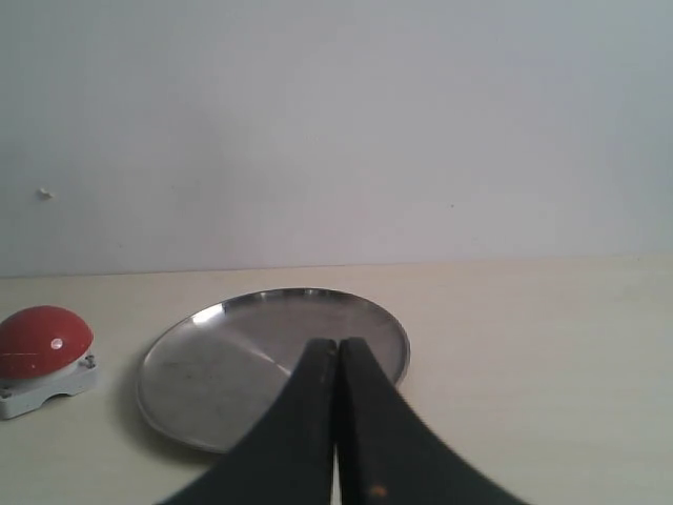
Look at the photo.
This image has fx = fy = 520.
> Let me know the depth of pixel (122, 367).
~51.5 cm.
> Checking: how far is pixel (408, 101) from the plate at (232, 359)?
~35.0 cm.
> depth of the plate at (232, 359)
~50.6 cm.
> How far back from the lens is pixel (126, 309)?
~62.4 cm.
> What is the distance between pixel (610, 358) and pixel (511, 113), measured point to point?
~29.3 cm.
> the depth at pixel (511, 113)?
~61.3 cm.
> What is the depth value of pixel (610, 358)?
~47.3 cm.
